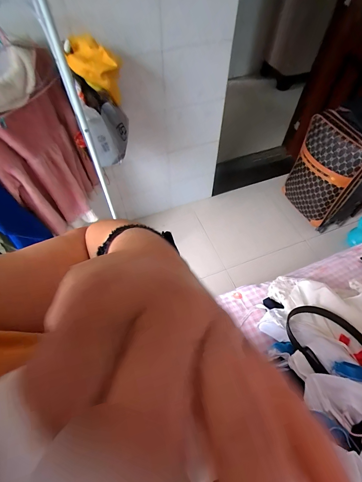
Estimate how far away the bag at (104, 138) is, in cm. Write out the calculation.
Edge pixels: (102, 104), (120, 162)
Real span ~ 23.1 cm
Span in pixels = sqrt((120 - 102)**2 + (162 - 104)**2) = 61 px
Focal length ~ 250 px
Depth = focal length * real span / span in pixels = 250 * 23.1 / 61 = 94.7 cm
